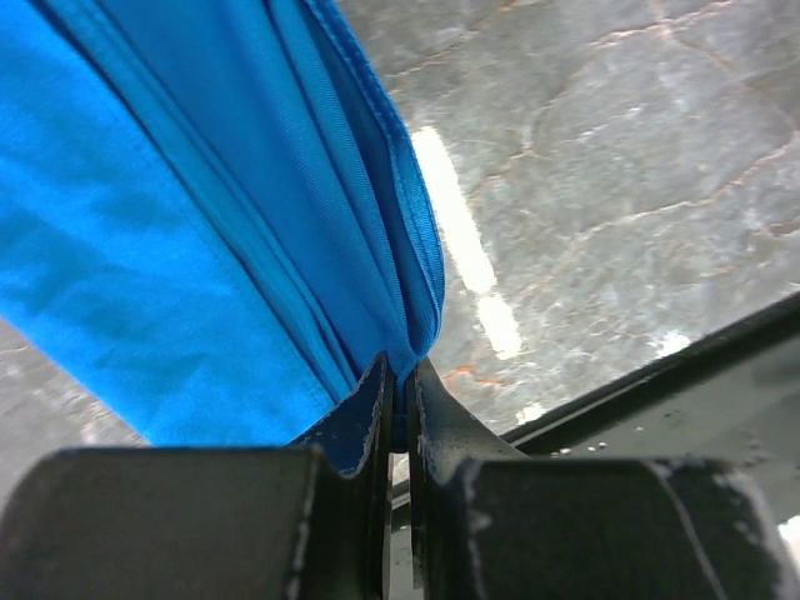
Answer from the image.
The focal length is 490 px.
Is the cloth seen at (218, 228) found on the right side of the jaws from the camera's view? no
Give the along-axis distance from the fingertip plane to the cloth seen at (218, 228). 5.5 centimeters
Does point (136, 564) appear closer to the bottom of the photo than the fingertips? yes
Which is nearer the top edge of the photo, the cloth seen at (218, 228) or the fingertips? the cloth seen at (218, 228)
